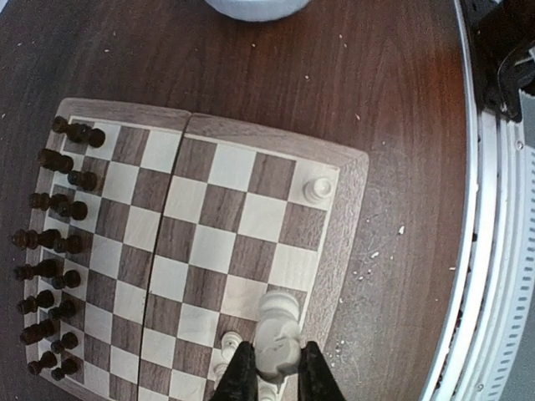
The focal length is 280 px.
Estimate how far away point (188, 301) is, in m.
0.197
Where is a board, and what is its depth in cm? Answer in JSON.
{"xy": [201, 223], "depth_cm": 20.0}
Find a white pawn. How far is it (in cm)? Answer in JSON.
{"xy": [318, 190], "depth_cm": 20.2}
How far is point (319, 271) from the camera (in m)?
0.200
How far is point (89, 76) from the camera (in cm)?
23.2
